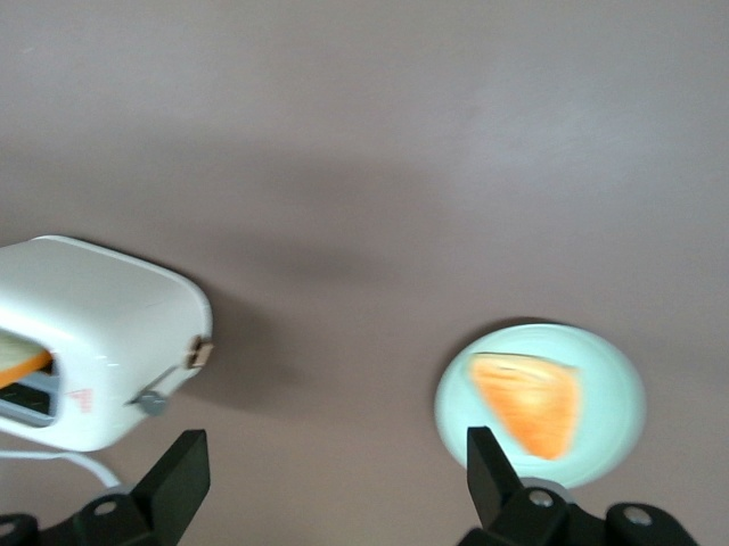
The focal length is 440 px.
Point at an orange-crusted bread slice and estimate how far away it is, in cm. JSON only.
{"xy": [529, 400], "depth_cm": 43.2}
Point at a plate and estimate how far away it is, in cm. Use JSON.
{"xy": [456, 398], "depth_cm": 47.5}
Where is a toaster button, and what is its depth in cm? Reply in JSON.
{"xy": [149, 400], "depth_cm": 37.4}
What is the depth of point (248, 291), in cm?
49.0
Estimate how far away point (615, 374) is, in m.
0.446
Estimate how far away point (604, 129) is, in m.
0.400
